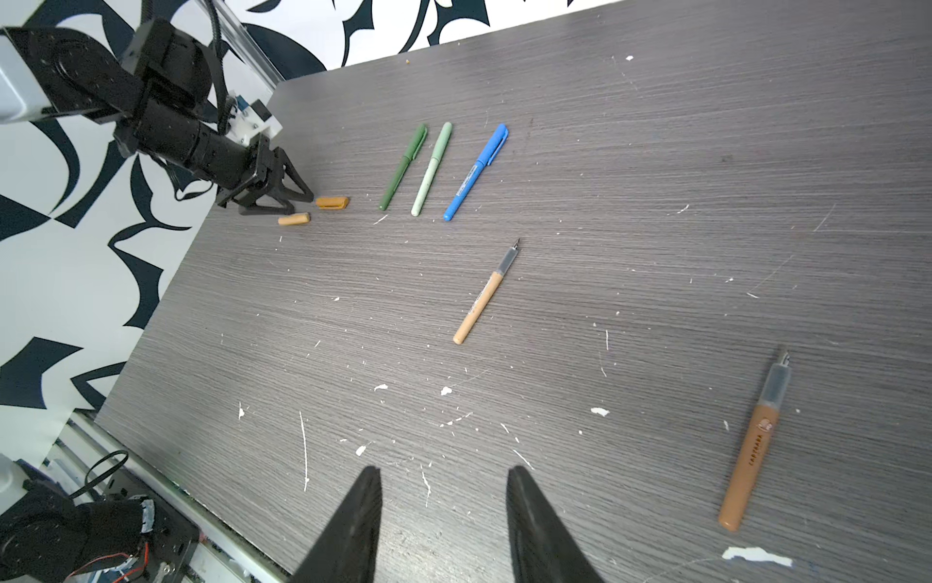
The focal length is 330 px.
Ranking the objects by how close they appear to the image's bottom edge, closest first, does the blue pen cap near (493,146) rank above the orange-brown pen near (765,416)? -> no
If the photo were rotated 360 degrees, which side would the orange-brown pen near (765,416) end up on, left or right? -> right
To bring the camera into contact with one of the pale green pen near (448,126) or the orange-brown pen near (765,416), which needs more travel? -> the pale green pen
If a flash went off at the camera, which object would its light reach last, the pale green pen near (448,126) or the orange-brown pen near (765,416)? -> the pale green pen
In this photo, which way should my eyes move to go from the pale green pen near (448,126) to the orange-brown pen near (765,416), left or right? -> right
